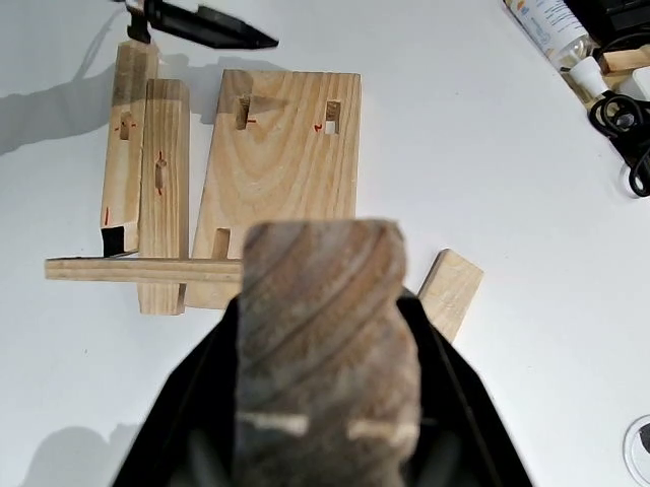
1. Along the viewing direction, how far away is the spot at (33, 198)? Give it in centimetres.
about 31.4 centimetres
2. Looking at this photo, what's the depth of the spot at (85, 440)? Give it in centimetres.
about 25.9 centimetres
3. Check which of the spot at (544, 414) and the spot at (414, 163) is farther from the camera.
the spot at (414, 163)
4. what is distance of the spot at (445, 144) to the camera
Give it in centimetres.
about 31.1 centimetres
